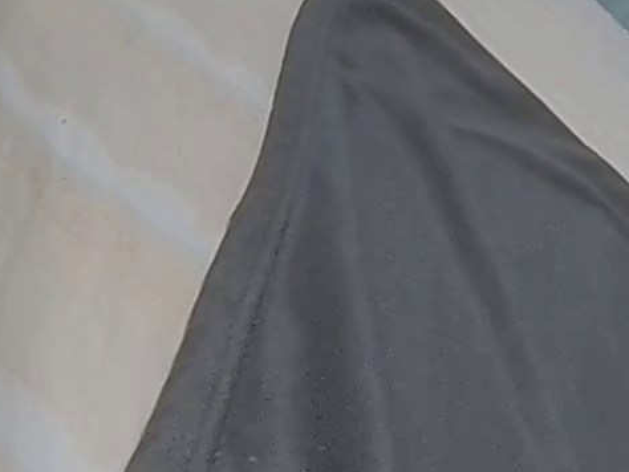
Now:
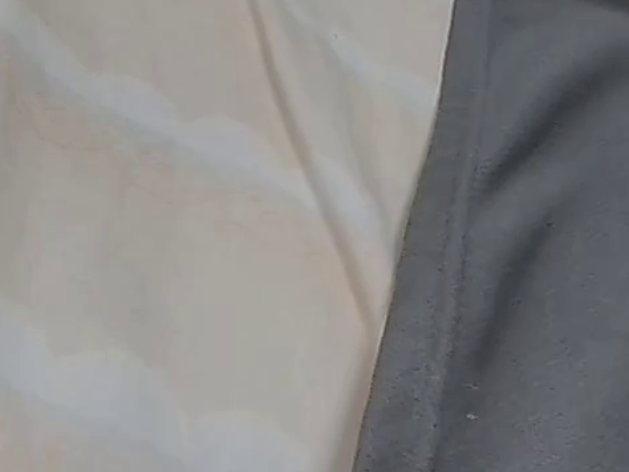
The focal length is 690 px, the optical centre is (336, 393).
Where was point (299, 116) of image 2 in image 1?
out of view
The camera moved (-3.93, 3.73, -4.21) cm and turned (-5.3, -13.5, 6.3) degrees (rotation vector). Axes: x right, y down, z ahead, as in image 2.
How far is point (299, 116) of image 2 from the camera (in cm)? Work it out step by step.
Same point in image 1: out of view, so can't triangulate
Depth: about 18.2 cm
